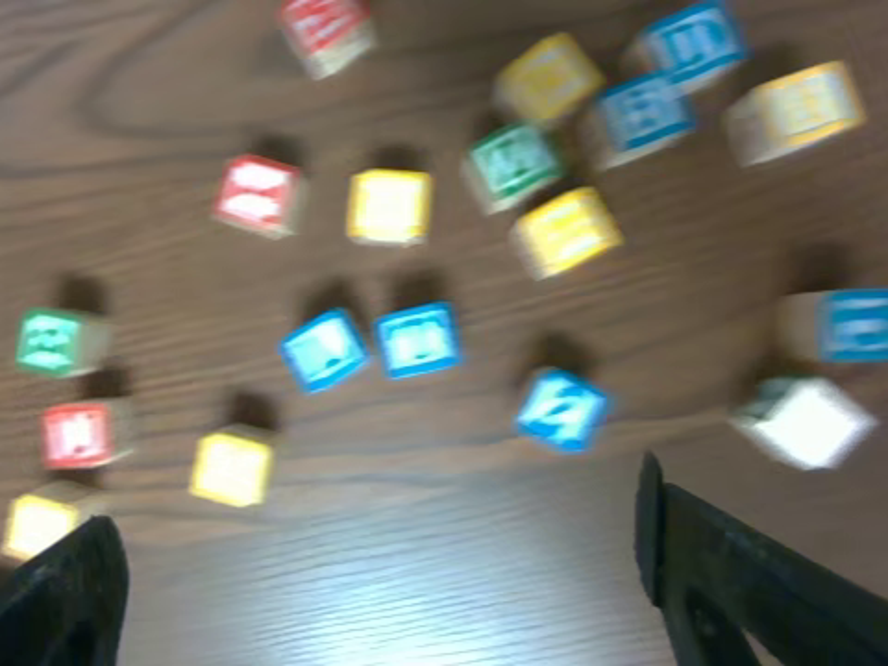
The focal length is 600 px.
If the red-lettered cube at (x=261, y=197) were slid sideways to the nearer side edge of the photo, which edge would it reach, right or left? left
Sweeping your eyes right to left across the picture, which one do you see second, the red-lettered cube at (x=261, y=197) or the blue cube at (x=417, y=332)? the red-lettered cube
